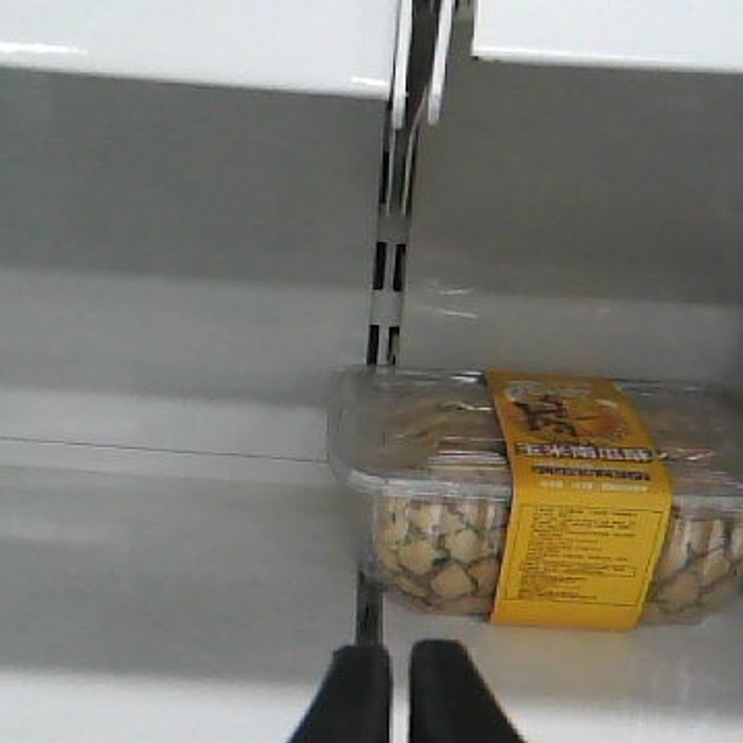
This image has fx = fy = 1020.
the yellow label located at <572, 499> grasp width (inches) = 2.9
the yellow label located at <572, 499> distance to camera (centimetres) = 46.4
